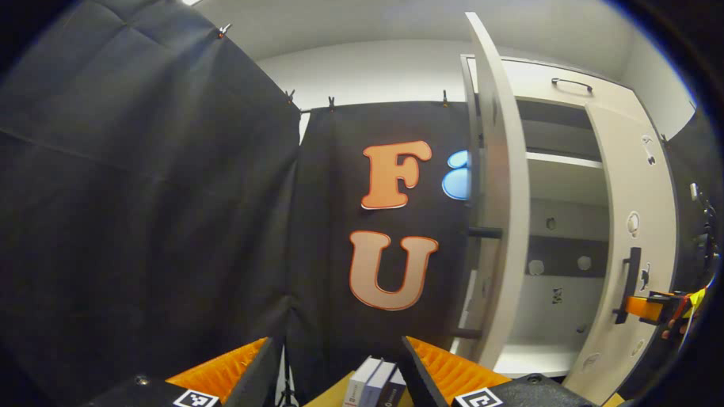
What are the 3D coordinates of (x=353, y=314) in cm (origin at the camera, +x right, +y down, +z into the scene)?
(-2.4, 46.4, 84.9)

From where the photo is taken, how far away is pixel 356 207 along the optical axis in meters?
0.94

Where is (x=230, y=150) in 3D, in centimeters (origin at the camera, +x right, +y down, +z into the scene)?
(-36.8, -17.5, 63.2)

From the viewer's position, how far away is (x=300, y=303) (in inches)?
33.10

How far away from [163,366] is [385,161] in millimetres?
1017

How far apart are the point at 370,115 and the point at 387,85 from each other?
338mm

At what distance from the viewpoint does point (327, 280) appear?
0.91 metres

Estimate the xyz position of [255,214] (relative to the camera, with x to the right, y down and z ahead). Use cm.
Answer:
(-33.3, 3.5, 74.2)

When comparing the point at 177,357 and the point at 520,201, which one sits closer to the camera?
the point at 520,201

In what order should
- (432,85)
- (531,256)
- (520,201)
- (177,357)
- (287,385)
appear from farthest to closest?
(432,85) → (287,385) → (531,256) → (177,357) → (520,201)

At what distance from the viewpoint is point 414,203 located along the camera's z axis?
2.866ft

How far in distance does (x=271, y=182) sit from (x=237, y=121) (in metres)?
0.27

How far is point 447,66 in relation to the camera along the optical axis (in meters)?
1.11

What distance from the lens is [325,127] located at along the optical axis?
42.64 inches

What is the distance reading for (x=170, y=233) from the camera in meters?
0.44

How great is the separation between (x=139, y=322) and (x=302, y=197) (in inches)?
29.05

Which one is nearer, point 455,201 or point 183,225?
point 183,225

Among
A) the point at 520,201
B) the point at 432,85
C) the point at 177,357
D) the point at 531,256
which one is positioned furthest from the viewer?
the point at 432,85

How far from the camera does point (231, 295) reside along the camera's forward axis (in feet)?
1.97

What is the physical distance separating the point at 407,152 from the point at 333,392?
1008mm

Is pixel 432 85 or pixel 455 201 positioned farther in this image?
pixel 432 85

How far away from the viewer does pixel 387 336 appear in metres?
0.79

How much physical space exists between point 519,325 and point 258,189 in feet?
2.96
